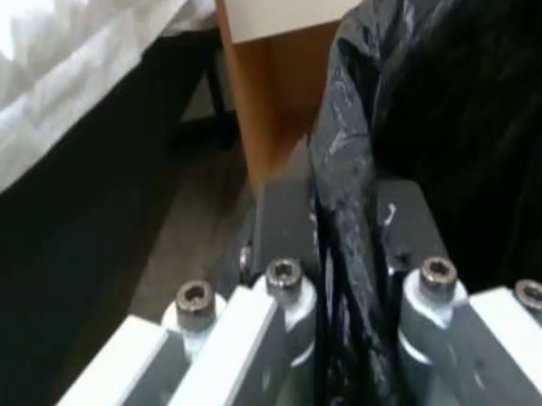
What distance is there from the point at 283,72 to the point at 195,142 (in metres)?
0.29

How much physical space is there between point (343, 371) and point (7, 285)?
320mm

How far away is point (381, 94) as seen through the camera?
0.14 m

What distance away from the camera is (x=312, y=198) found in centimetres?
11.7

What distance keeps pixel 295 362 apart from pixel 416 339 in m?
0.03

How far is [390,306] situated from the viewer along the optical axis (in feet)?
0.33

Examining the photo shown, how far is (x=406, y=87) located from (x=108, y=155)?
0.40m

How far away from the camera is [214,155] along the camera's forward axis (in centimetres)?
107.4

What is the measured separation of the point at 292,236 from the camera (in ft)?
0.35

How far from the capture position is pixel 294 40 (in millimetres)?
951

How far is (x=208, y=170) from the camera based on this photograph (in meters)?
1.02

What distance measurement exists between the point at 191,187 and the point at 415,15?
87.1cm

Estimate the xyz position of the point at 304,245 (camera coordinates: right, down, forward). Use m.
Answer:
(0.008, 0.007, 0.104)

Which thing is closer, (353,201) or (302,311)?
(302,311)

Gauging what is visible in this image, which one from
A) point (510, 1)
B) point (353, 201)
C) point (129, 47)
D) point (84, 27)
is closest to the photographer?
point (353, 201)

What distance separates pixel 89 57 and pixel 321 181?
0.30m

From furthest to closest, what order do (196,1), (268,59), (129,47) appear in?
(268,59) → (196,1) → (129,47)

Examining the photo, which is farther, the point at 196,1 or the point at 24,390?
the point at 196,1

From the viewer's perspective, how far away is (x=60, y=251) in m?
0.40

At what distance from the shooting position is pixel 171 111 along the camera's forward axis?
2.242ft

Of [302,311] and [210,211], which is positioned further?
[210,211]

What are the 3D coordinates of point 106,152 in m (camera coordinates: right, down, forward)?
(-0.179, -0.042, 0.486)

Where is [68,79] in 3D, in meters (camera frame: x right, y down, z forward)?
(-0.155, -0.072, 0.339)
